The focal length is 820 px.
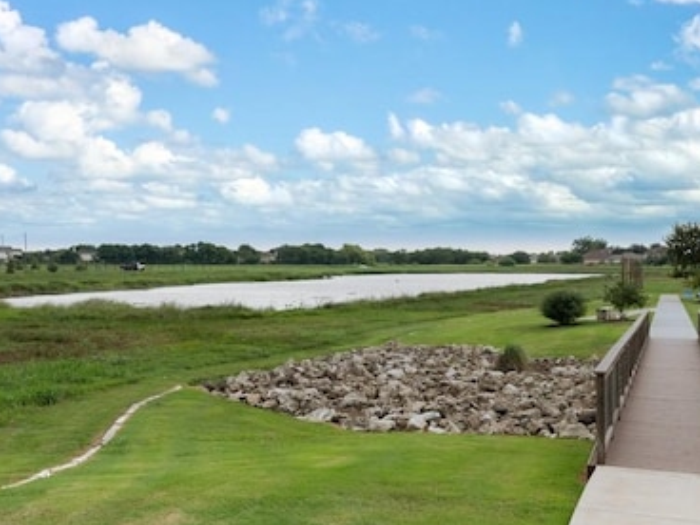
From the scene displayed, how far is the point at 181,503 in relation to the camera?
685cm

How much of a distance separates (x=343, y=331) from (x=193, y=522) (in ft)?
81.0

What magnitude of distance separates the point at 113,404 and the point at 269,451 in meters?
6.30

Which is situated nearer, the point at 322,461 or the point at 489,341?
the point at 322,461

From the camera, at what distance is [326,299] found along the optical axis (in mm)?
52000

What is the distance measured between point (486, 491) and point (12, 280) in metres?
65.6

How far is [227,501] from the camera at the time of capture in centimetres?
682

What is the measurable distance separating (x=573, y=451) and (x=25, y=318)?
29186 millimetres

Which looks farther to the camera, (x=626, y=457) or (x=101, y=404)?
(x=101, y=404)

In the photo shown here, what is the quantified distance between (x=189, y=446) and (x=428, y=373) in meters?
8.50

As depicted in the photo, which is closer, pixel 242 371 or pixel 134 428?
pixel 134 428

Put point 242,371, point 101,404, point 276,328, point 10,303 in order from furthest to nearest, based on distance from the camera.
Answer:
point 10,303 → point 276,328 → point 242,371 → point 101,404

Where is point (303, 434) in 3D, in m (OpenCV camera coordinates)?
(-0.70, 2.60, 12.62)

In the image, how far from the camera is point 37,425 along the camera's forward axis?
13.7 m

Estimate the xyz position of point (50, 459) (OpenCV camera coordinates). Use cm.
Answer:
(-377, 248, 1071)

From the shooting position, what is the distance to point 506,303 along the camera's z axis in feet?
150

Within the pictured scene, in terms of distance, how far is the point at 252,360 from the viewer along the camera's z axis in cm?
2236

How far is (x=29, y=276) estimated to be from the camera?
241 feet

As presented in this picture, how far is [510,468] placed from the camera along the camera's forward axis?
8.29 meters

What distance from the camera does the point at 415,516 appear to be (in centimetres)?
644

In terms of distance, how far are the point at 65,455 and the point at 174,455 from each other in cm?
170

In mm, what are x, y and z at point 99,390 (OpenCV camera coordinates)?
(-5109, 2625, 17272)

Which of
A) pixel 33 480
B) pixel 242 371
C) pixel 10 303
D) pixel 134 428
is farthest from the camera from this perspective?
pixel 10 303
